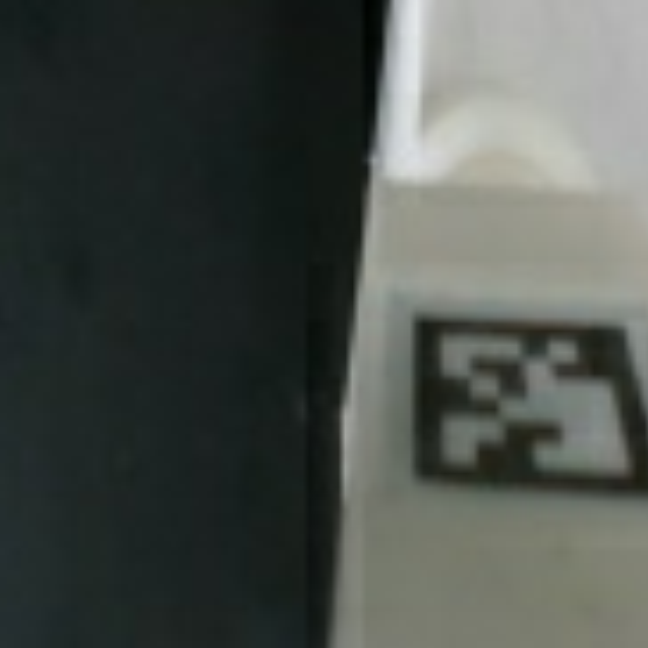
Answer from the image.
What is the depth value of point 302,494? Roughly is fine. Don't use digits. Seven inches.
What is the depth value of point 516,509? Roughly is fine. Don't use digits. Three inches.
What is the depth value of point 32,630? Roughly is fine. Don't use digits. Seven inches.
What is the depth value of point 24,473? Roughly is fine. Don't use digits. Seven inches.
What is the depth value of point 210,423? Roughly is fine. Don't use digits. Seven inches.
